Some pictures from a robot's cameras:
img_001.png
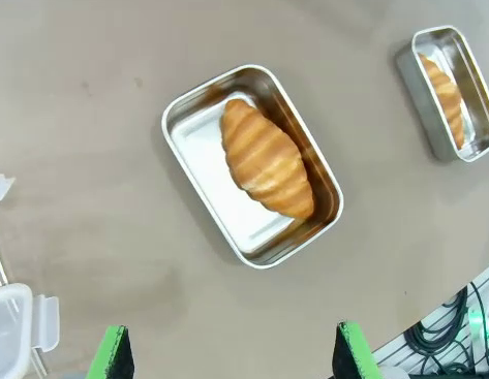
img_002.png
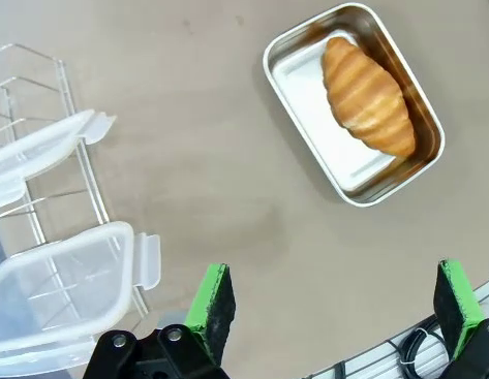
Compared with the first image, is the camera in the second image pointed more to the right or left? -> Left.
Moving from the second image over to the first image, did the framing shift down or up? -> Up.
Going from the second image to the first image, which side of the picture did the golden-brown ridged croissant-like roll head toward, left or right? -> Left.
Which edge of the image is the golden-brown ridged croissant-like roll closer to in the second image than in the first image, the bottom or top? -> Top.
